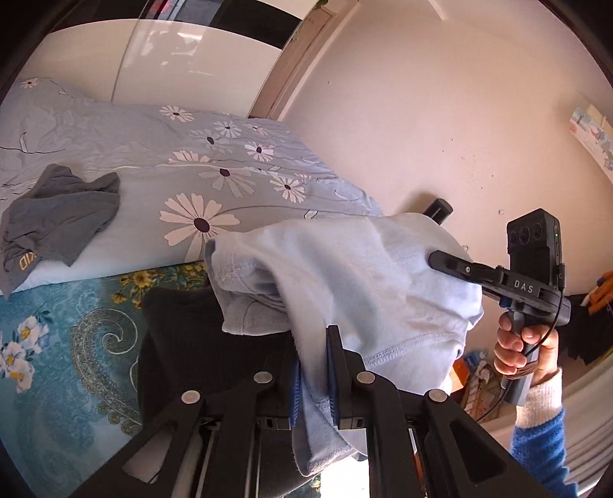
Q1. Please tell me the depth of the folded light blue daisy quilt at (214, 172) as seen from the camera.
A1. 641 mm

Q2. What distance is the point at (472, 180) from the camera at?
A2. 1361 mm

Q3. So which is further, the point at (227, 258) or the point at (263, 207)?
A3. the point at (263, 207)

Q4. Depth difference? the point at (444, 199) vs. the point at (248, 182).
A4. 881 mm

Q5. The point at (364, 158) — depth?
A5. 2045 mm

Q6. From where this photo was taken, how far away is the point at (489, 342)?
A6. 1383 mm

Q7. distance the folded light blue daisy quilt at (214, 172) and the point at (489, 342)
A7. 2045 mm

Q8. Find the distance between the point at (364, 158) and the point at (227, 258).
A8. 2273 mm

